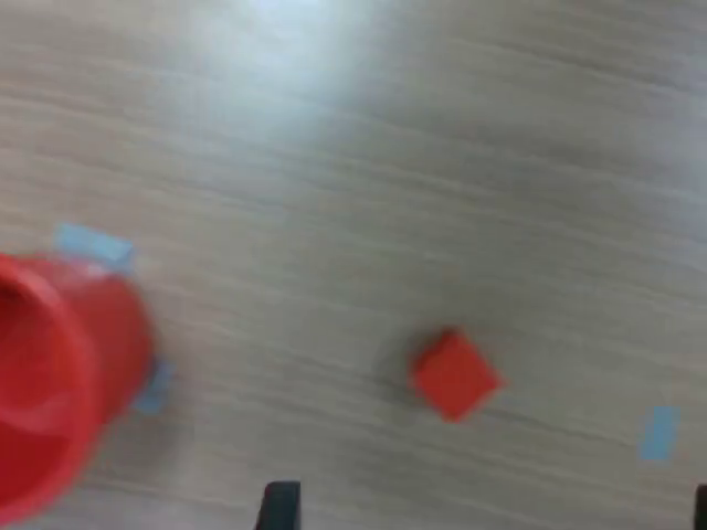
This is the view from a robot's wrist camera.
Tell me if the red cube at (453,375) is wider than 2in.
no
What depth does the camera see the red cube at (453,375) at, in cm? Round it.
about 26cm
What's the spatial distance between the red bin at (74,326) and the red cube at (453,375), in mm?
about 137mm
